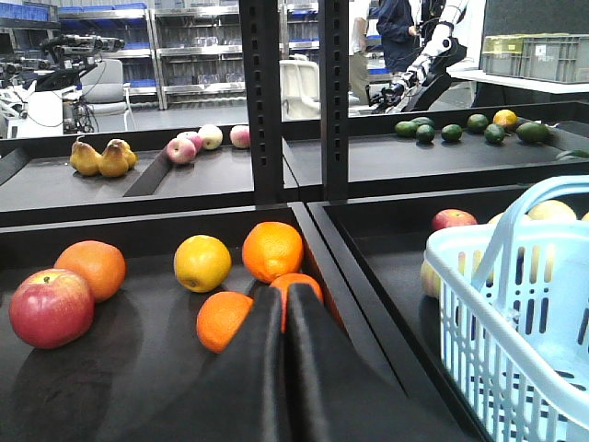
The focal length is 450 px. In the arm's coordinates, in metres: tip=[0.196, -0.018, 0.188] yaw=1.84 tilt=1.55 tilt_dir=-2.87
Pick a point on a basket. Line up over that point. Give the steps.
Basket: pixel (537, 379)
Spot straight below the gripper: below the picture
Gap right in the picture: about 0.162 m
Gap up in the picture: about 0.123 m
Picture right, in the arm's axes = (cos(yaw), sin(yaw)) = (cos(1.84), sin(1.84)) = (-0.266, 0.964)
Picture up, in the arm's axes = (-sin(yaw), cos(yaw)) = (-0.964, -0.266)
Move = gap right * picture right + gap up * picture up = 0.162 * (-0.266, 0.964) + 0.123 * (-0.964, -0.266) = (-0.162, 0.123) m
Target = tip + move = (0.196, -0.018) + (-0.162, 0.123) = (0.034, 0.105) m
Length of the move = sqrt((-0.162)^2 + 0.123^2) = 0.203 m
Lined up to begin with (within 0.02 m)? 0.203 >= 0.02, so no
